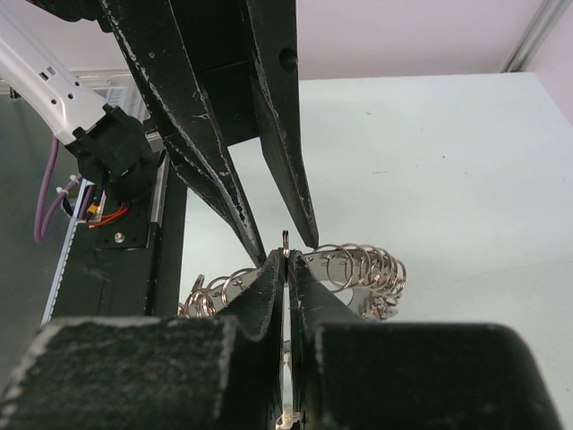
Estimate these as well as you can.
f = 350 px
- 3D distance between pixel [506, 92] and pixel [349, 193]: 413 millimetres
- less depth (pixel [22, 101] vs pixel [550, 250]): pixel [550, 250]
- distance camera to pixel [225, 70]: 168 millimetres
- pixel [155, 263] distance from pixel [225, 70]: 379 millimetres
- pixel [155, 263] distance to camera: 485 millimetres
- distance from camera to pixel [89, 219]: 511 millimetres
- pixel [89, 219] to pixel [22, 101] dist: 338 millimetres
